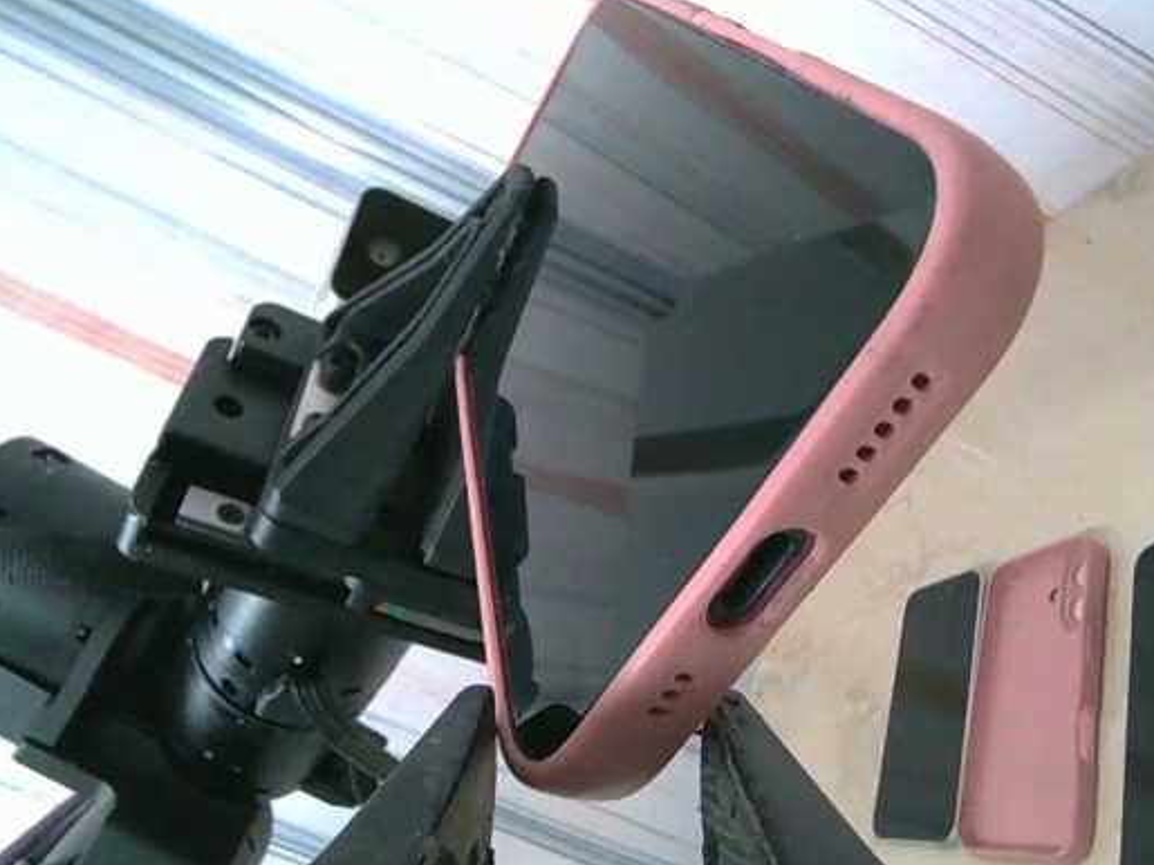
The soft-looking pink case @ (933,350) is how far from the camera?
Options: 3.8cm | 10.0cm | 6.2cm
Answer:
6.2cm
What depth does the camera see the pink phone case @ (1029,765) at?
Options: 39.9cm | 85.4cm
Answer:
39.9cm
